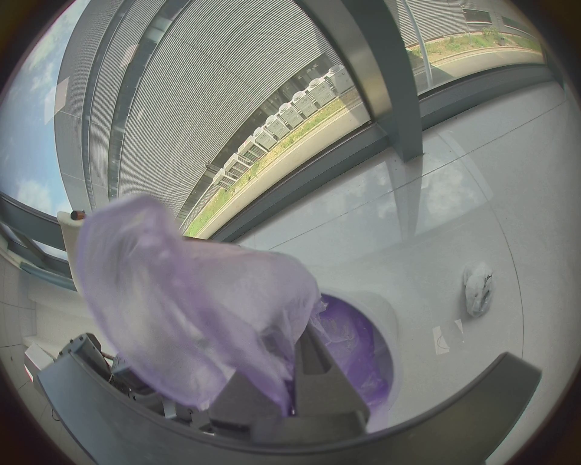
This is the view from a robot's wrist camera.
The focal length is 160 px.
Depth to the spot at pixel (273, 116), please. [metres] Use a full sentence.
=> The distance from the camera to the spot at pixel (273, 116) is 0.378 m.
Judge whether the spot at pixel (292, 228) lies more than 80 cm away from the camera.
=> No.
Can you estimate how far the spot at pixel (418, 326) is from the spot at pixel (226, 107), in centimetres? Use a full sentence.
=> As the crow flies, the spot at pixel (226, 107) to the spot at pixel (418, 326) is 71.5 cm.
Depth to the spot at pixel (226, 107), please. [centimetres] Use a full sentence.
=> The depth of the spot at pixel (226, 107) is 33.2 cm.
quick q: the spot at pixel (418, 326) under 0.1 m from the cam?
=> No.
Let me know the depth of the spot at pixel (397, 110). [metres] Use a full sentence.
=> From where the picture was taken, the spot at pixel (397, 110) is about 0.224 m away.
